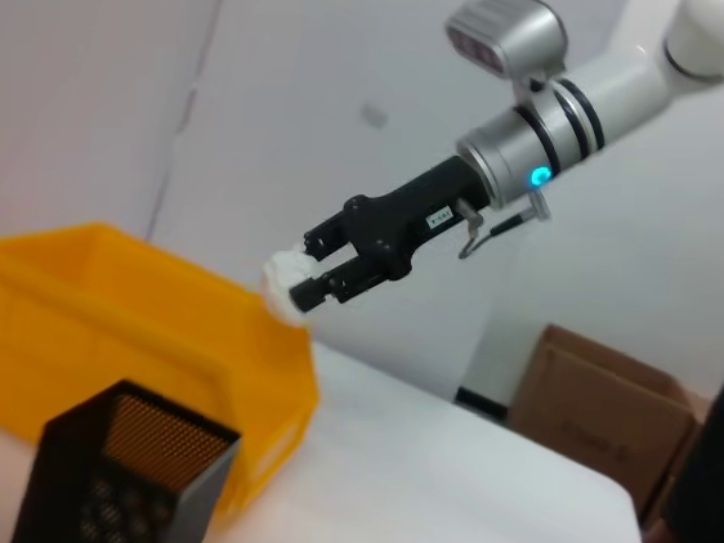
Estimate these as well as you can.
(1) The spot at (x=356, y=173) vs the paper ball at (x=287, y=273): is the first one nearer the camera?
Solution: No.
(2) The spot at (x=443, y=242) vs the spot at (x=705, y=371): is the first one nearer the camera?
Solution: Yes.
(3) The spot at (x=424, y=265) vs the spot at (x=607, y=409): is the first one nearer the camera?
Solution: Yes.
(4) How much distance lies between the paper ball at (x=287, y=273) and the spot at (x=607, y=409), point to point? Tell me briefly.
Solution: The estimated distance from the spot at (x=607, y=409) to the paper ball at (x=287, y=273) is 91.5 inches.
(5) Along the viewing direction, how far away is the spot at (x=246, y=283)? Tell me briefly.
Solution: Measured from the camera, the spot at (x=246, y=283) is 36.9 inches away.
